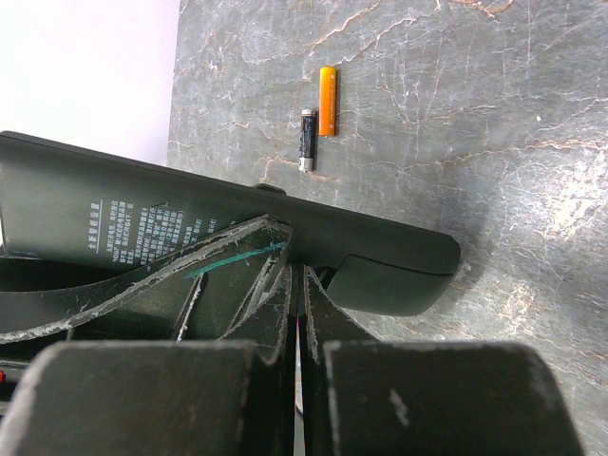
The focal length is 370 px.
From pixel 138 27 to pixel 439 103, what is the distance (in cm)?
47.1

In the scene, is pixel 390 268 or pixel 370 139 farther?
pixel 370 139

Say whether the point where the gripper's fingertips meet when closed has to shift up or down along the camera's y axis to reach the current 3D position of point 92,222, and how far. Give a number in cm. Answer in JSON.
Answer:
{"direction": "up", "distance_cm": 2.0}

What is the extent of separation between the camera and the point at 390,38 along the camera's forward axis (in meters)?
0.20

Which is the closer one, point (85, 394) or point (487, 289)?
point (85, 394)

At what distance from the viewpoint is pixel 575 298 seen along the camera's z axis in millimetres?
140

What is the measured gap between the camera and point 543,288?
149 millimetres

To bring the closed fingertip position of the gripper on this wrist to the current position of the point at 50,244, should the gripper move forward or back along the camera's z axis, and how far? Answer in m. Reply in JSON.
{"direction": "back", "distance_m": 0.018}

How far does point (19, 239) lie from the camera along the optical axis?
5.07 inches

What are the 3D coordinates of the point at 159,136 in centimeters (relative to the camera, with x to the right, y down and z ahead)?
(-22.2, -14.3, 57.2)

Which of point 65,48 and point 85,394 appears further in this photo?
point 65,48

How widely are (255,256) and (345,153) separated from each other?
120mm

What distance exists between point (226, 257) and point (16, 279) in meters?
0.08

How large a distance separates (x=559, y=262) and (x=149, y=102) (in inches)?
21.71

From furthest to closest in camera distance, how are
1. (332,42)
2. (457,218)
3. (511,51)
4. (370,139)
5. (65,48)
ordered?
(65,48)
(332,42)
(370,139)
(457,218)
(511,51)

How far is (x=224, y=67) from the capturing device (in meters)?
0.37

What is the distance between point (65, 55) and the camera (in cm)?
46.5

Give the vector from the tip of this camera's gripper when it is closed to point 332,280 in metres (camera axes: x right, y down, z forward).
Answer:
(0.015, 0.004, 0.012)

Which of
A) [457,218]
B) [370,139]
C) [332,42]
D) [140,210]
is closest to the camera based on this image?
[140,210]

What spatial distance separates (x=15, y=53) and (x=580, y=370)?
23.66 inches

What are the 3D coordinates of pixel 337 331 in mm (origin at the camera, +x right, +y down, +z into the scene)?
(8, 23, 83)

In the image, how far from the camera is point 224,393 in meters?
0.03

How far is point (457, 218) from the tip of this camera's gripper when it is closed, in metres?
0.09

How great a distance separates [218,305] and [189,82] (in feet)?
1.24

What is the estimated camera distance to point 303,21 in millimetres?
264

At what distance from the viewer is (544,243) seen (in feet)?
0.48

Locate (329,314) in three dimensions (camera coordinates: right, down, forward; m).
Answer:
(0.007, 0.022, 0.094)
